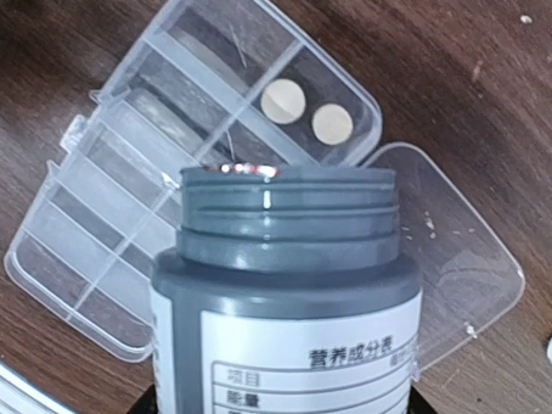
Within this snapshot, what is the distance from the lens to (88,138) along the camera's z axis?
4.85 inches

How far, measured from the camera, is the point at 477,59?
4.32 inches

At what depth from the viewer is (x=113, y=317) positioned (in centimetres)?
15.6

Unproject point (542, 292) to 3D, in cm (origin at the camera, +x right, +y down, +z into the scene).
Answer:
(11.4, 3.8, 15.0)

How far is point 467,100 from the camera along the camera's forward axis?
0.380 feet

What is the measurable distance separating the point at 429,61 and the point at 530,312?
0.393 feet

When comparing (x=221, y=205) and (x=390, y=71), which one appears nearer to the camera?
(x=221, y=205)

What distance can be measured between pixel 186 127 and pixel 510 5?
0.352ft

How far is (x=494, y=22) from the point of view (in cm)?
10.4

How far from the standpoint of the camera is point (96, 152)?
0.412 feet

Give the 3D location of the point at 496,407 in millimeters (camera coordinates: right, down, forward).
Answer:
(119, 110, 185)

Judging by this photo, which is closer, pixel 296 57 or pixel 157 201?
pixel 296 57

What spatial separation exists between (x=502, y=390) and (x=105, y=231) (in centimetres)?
20.2

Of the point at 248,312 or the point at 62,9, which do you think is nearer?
the point at 248,312

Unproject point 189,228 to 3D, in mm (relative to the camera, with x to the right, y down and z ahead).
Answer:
(-14, 4, 67)

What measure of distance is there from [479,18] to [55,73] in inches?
5.26

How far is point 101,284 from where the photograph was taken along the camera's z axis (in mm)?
148

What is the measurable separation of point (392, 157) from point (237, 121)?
0.05m

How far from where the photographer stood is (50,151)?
12.7 centimetres

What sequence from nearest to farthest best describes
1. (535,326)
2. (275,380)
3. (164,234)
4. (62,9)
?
(275,380)
(62,9)
(164,234)
(535,326)

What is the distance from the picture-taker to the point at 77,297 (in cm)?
15.3

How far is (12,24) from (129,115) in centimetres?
5.3

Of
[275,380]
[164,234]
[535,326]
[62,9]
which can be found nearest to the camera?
[275,380]
